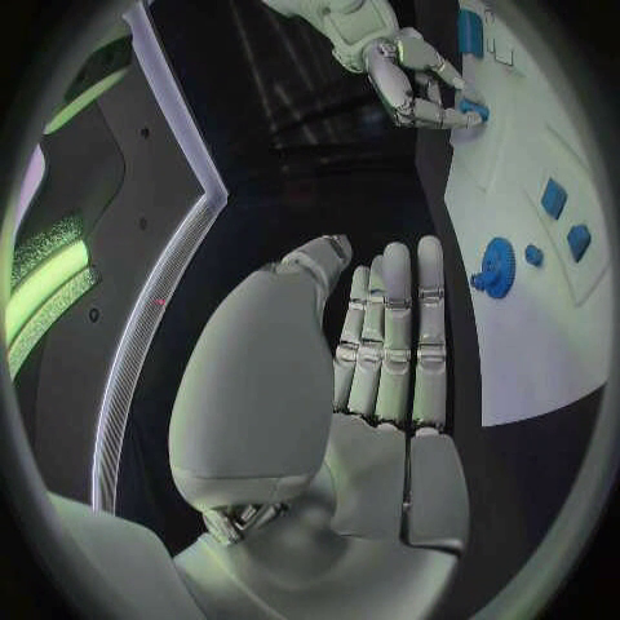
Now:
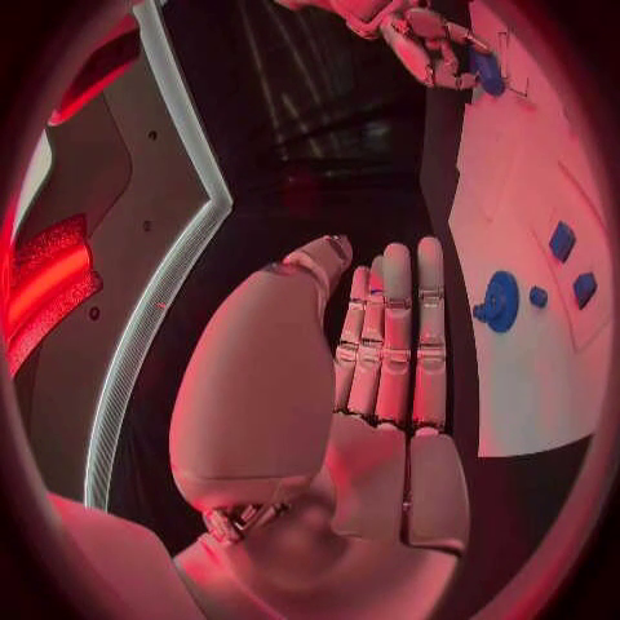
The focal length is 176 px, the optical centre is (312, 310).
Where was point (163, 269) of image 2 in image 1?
[160, 266]
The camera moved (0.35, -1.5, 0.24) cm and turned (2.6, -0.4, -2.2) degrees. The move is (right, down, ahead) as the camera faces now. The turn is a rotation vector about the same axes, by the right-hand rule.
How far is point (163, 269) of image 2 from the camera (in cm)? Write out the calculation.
Same point in image 1: (160, 266)
Lens distortion: too large to triangulate
Depth by eye: about 122.3 cm
